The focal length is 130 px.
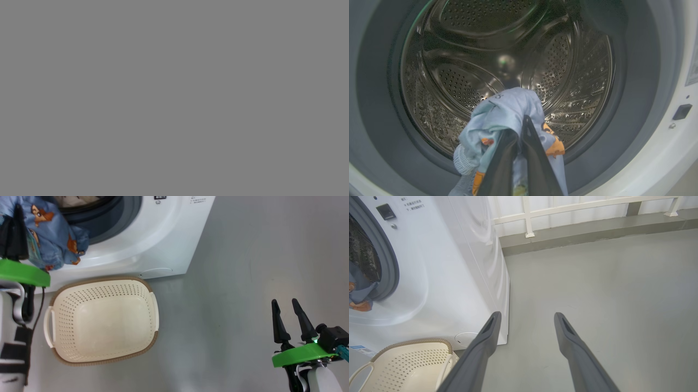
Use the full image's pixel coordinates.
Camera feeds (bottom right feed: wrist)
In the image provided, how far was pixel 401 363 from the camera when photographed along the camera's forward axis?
1.411ft

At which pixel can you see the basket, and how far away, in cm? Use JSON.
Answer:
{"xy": [409, 364], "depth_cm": 44.4}

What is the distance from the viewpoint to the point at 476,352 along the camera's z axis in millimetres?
63

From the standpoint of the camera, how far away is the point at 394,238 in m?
0.227

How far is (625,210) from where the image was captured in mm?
1019

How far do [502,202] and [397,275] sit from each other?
0.828 metres

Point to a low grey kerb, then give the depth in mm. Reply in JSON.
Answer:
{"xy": [594, 231], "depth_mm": 900}

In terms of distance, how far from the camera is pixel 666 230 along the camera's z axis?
0.868 metres

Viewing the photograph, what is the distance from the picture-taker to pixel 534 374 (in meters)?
0.391

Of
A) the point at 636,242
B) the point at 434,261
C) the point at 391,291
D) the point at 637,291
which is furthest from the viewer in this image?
the point at 636,242

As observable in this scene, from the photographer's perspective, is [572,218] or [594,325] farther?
[572,218]

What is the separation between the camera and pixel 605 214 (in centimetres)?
102.9

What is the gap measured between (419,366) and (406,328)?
7.27 inches

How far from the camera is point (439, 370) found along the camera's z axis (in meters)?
0.456

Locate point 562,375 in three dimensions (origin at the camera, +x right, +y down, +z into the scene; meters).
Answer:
(0.112, 0.237, 0.377)

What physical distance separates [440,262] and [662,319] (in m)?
0.678

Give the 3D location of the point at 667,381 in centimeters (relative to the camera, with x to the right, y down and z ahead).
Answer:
(36.9, 22.8, 31.3)

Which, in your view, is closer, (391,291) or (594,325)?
(391,291)

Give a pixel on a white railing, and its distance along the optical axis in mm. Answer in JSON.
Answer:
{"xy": [567, 207], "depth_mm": 903}

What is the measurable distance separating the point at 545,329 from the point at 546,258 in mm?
527
